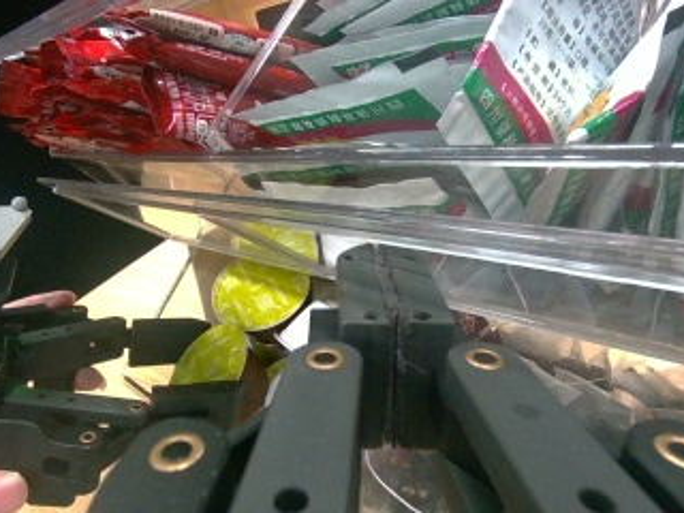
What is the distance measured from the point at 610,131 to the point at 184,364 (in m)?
0.213

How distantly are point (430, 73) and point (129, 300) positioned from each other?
0.485 meters

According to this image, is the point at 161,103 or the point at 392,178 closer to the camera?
the point at 392,178

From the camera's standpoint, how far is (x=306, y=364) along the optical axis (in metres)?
0.070

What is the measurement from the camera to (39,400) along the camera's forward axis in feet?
0.543

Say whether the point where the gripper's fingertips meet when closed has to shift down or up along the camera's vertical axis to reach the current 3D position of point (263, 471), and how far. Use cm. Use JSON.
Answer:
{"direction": "down", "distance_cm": 1.7}

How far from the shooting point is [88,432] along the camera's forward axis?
0.159 metres

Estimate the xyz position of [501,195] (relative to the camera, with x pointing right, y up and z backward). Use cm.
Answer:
(4.1, 1.6, -12.0)

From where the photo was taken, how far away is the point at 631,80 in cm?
9.0

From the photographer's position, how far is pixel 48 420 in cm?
15.9

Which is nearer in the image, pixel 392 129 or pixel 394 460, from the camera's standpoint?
pixel 392 129

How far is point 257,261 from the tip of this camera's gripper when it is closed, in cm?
15.2

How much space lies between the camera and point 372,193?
0.314ft

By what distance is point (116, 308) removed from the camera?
503mm

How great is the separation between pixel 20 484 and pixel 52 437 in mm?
18

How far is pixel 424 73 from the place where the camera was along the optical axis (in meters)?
0.109

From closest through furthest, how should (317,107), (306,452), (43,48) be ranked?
1. (306,452)
2. (317,107)
3. (43,48)

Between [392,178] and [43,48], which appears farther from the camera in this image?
[43,48]

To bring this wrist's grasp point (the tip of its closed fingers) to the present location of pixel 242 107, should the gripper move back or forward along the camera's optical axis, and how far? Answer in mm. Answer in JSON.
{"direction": "forward", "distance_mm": 37}

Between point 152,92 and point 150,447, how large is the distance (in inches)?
4.52

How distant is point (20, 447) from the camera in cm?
15.0

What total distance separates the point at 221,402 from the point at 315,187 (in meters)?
0.125

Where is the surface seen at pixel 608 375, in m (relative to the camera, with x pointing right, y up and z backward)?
(0.107, -0.048, -0.188)

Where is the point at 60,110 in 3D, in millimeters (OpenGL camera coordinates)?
(-124, 65, -202)

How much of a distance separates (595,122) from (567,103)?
36mm

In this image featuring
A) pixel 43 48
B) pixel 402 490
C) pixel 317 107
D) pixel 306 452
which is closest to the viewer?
pixel 306 452

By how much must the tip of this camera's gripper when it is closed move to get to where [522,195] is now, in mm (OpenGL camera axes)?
(41, 23, -13)
